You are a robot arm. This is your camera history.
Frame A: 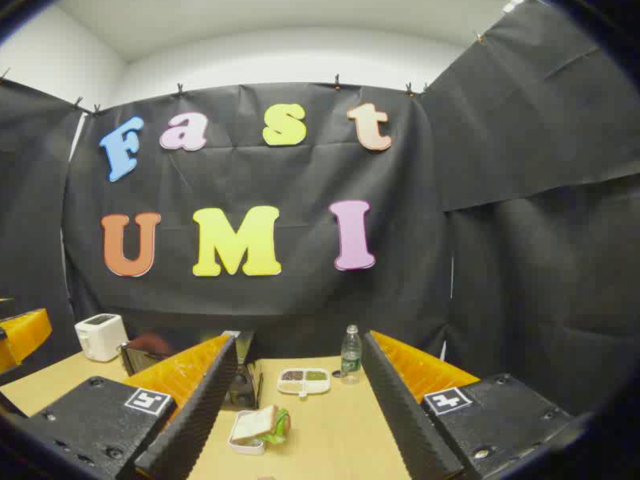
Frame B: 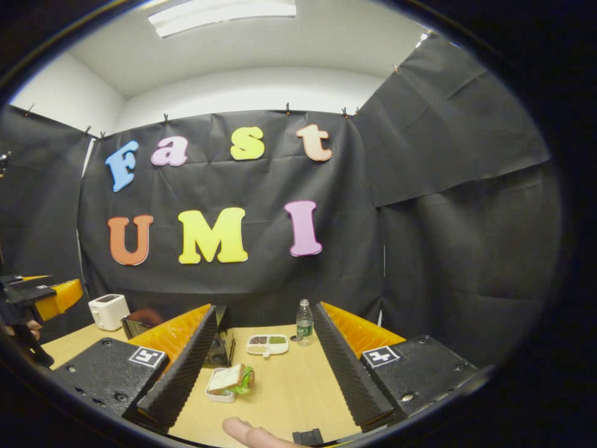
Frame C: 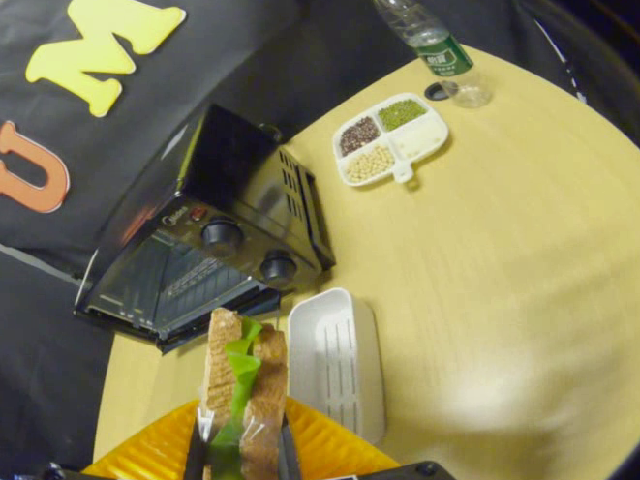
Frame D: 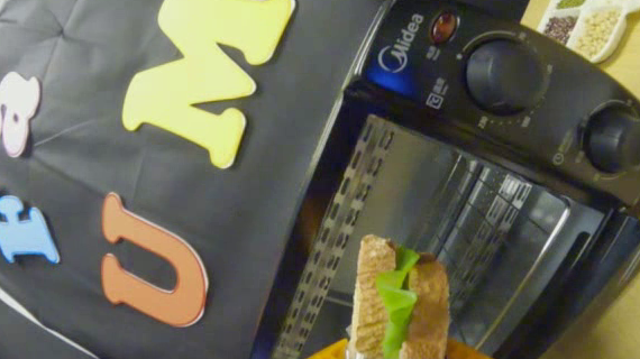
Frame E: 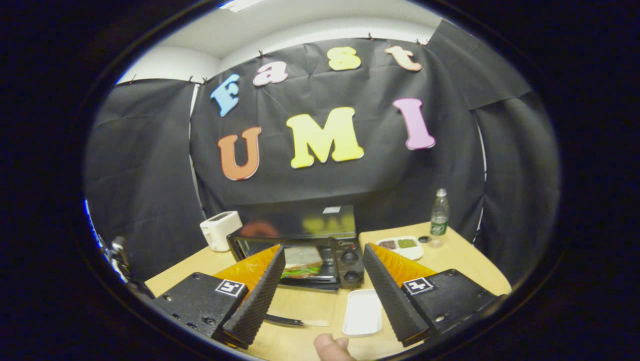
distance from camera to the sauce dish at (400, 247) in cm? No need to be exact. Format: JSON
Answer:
{"result_cm": 49}
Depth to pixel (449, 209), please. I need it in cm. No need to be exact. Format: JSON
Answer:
{"result_cm": 67}
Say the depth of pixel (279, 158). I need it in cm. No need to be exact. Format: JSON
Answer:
{"result_cm": 81}
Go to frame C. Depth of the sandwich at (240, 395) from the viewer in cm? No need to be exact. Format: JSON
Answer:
{"result_cm": 10}
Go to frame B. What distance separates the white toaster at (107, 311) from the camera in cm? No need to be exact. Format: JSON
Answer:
{"result_cm": 53}
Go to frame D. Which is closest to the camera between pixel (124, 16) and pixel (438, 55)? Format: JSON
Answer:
{"result": "pixel (438, 55)"}
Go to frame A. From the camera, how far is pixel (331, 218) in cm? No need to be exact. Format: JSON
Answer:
{"result_cm": 102}
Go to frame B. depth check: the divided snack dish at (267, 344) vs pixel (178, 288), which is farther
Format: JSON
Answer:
{"result": "pixel (178, 288)"}
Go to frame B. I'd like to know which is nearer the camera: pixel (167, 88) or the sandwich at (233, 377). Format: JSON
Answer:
{"result": "sandwich at (233, 377)"}
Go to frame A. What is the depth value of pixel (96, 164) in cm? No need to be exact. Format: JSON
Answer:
{"result_cm": 89}
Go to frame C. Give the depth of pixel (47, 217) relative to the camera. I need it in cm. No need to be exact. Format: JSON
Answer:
{"result_cm": 74}
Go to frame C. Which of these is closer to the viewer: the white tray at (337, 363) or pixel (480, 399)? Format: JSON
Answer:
{"result": "pixel (480, 399)"}
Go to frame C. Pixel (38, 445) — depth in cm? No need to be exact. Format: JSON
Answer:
{"result_cm": 55}
